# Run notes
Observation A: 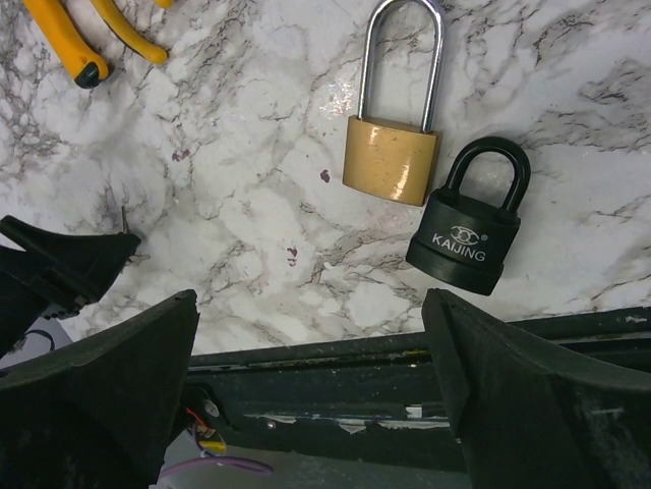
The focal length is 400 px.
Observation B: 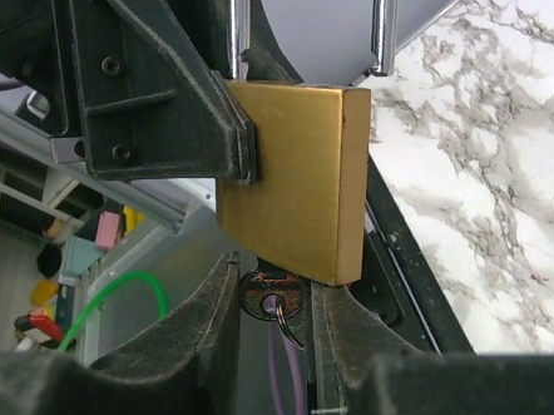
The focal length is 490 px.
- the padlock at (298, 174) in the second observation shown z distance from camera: 11 centimeters
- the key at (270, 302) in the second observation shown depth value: 14 centimeters
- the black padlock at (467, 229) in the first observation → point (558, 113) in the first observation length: 7 centimeters
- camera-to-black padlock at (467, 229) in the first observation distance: 23 centimeters
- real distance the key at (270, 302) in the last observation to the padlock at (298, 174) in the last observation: 4 centimeters
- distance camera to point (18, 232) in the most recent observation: 282 centimeters
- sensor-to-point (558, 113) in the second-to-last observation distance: 20 centimeters
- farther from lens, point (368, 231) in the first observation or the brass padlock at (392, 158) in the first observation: point (368, 231) in the first observation
